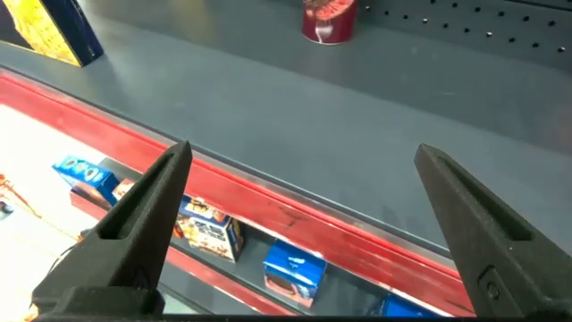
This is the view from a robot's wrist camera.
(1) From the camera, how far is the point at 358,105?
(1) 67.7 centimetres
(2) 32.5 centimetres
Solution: 2
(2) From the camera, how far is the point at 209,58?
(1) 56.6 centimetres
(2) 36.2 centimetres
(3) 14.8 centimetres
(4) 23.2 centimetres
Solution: 2
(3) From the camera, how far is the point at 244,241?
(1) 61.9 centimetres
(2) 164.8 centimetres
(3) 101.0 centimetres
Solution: 1
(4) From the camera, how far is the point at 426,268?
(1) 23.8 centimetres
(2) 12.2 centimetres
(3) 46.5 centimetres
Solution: 1
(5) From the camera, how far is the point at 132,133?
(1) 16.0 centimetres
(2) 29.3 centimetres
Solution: 2
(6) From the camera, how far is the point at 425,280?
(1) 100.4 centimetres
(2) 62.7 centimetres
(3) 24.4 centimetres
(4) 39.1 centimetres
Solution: 3
